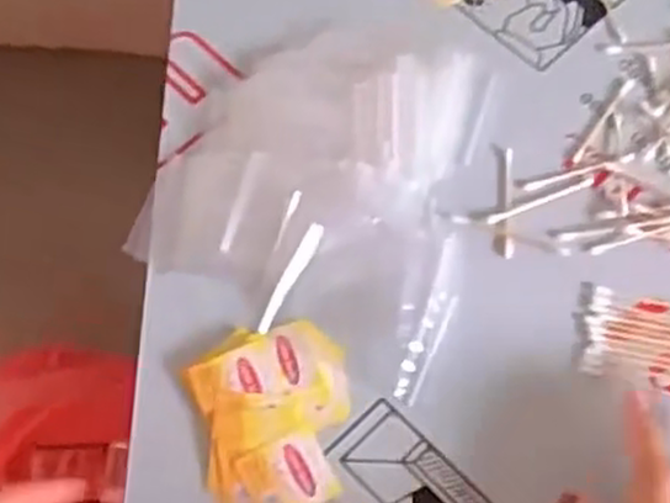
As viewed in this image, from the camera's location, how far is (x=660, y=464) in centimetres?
44.2

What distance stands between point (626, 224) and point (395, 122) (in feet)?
0.483

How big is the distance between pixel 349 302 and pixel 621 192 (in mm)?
176

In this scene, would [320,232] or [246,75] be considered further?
[246,75]

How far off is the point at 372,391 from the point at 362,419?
1.7 centimetres

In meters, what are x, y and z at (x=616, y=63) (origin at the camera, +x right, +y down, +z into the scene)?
(0.180, -0.120, 0.601)

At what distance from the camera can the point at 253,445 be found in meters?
0.483

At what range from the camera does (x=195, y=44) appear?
606 millimetres

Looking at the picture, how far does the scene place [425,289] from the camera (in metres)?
0.519

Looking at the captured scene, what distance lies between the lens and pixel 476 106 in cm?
57.9

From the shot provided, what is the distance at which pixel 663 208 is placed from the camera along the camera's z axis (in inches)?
21.55

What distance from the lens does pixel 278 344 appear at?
20.02 inches

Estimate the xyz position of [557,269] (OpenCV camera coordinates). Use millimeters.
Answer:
(127, 10, 534)

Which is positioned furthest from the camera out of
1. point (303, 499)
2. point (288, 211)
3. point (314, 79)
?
point (314, 79)

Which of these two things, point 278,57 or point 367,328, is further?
point 278,57

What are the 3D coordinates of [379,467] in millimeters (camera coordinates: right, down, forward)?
(23, 113, 484)

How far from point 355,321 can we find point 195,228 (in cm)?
10.7

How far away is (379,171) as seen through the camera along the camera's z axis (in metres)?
0.545

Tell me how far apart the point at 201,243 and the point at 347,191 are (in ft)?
0.290

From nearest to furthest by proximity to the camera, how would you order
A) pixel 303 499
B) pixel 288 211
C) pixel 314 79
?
1. pixel 303 499
2. pixel 288 211
3. pixel 314 79

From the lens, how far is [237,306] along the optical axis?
521 millimetres

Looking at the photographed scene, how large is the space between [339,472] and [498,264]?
0.151 m
